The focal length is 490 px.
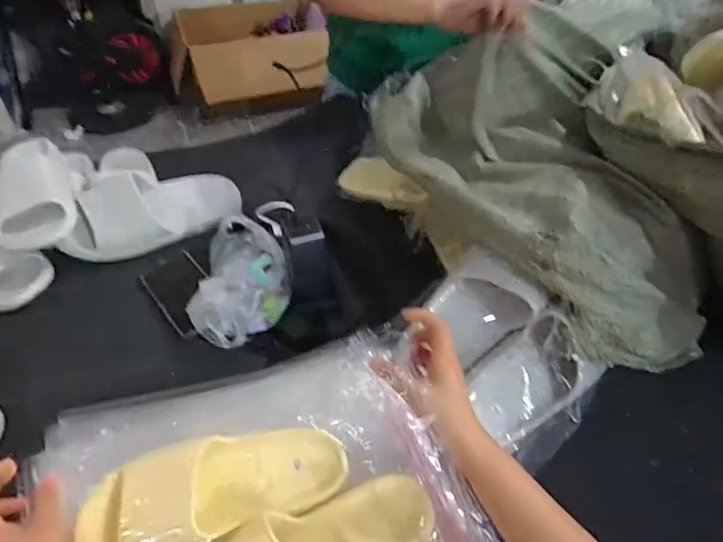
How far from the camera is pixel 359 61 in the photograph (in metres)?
1.021

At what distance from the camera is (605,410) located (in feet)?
3.520

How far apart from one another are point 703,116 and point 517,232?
0.728 feet

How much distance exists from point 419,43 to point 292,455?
75.6 centimetres

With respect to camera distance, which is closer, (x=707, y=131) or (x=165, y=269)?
(x=707, y=131)

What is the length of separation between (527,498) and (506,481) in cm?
2.1

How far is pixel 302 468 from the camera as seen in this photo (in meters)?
0.501

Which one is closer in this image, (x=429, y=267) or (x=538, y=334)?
(x=538, y=334)

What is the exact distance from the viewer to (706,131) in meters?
0.491

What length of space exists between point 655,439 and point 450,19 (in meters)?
0.938

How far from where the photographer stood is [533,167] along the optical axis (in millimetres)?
609

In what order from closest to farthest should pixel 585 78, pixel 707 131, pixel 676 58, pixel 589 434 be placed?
1. pixel 707 131
2. pixel 676 58
3. pixel 585 78
4. pixel 589 434

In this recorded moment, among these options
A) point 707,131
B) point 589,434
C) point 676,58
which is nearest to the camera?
point 707,131

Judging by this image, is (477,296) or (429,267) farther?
(429,267)

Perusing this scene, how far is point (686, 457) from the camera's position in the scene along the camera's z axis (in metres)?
0.959

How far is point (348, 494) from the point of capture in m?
0.490

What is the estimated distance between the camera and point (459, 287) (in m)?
0.593

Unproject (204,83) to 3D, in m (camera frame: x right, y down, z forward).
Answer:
(-0.794, -0.952, 2.512)

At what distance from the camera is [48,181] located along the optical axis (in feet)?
2.443

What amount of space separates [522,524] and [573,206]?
0.335 m

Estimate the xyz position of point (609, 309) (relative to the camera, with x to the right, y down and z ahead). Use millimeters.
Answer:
(278, 43, 535)

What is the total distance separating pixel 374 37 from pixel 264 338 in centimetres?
64.9

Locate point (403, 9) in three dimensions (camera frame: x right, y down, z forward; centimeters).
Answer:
(6.3, -39.1, 73.1)
